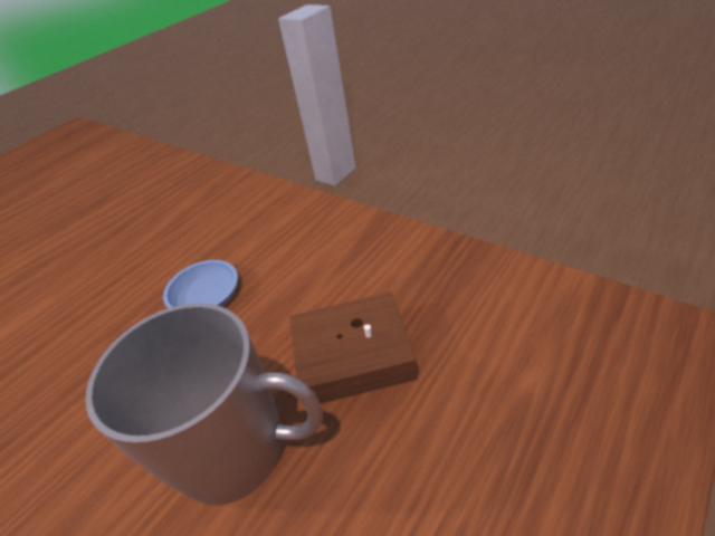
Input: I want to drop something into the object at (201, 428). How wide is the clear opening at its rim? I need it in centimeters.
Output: 9.2
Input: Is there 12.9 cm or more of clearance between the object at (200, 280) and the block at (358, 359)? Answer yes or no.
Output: No.
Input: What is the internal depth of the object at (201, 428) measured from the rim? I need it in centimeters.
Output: 10.9
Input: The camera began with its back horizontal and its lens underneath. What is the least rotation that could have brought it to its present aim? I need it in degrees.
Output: 47
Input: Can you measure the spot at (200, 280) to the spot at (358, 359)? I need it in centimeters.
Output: 22.5
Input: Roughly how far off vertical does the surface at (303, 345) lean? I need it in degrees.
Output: 90
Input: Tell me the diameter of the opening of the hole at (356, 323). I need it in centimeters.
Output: 1.1
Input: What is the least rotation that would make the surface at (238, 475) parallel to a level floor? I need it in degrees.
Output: 84
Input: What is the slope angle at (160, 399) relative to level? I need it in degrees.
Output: 85
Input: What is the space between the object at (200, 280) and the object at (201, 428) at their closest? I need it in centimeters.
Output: 9.9
